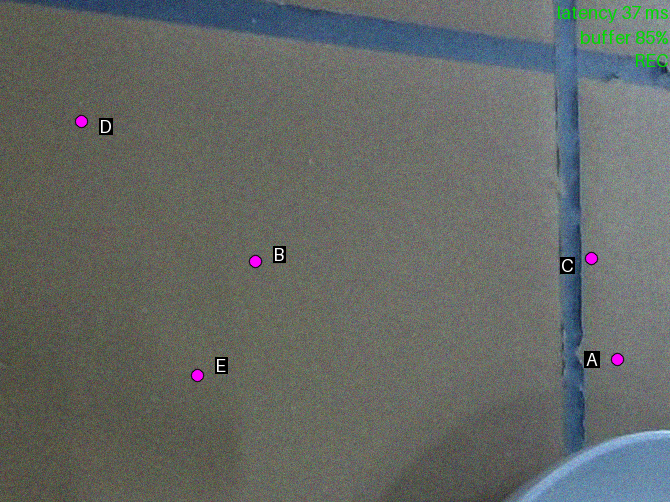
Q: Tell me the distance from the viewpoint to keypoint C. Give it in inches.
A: About 10.4 inches.
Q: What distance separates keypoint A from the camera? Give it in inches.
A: About 10.5 inches.
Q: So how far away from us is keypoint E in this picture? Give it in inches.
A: About 8.0 inches.
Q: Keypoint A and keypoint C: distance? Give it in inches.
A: About 1.5 inches.
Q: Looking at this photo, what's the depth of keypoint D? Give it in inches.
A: About 7.7 inches.
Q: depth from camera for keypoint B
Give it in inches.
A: About 8.3 inches.
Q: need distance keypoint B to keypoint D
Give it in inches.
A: About 2.3 inches.
